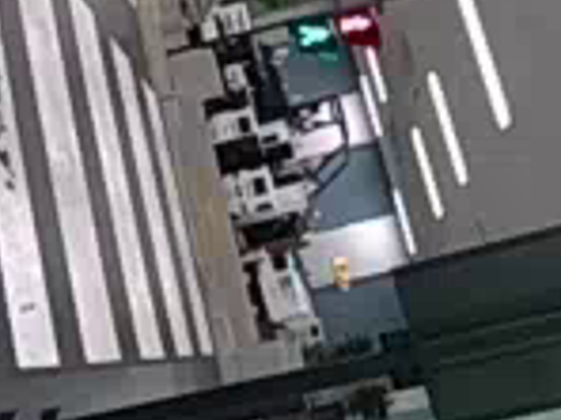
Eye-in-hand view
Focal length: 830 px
### Give an estimate of the distance between pixel <551, 293> and pixel <540, 399>. (Unit: m) Round it.
About 0.2 meters apart.

### Quick one: depth of pixel <327, 24>? (Unit: m) Round it.
The depth is 7.2 meters.

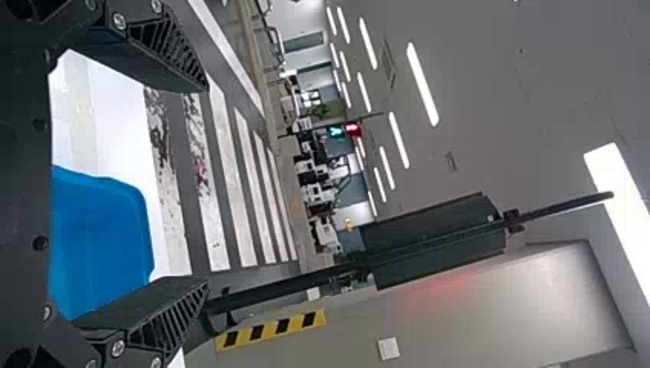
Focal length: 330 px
### Give an estimate of the distance between pixel <114, 167> and pixel <469, 298>. (Unit: m) Round it.
About 2.3 meters apart.

### Quick one: depth of pixel <301, 32>? (Unit: m) Round it.
The depth is 8.5 meters.

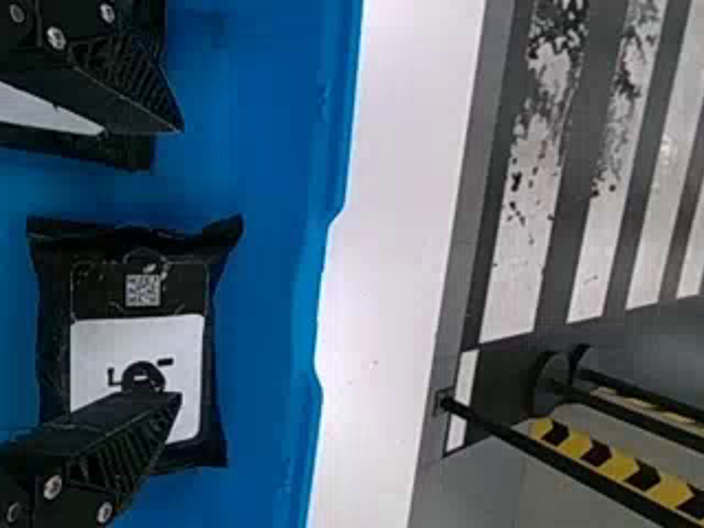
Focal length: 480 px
### Give an estimate of the distance between pixel <696, 144> and pixel <683, 324>. (Unit: m) Round it.
About 1.4 meters apart.

### Quick one: depth of pixel <696, 144>? (Unit: m) Round it.
The depth is 3.0 meters.

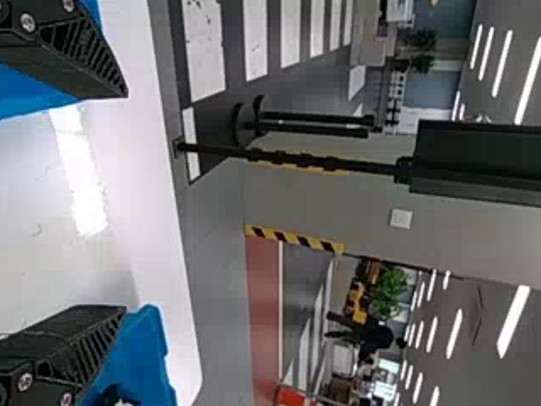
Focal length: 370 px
### Give an estimate of the distance between pixel <322, 73> and pixel <318, 369>. (Unit: m) Round it.
About 5.9 meters apart.

### Quick one: depth of pixel <318, 369>? (Unit: m) Round it.
The depth is 7.6 meters.

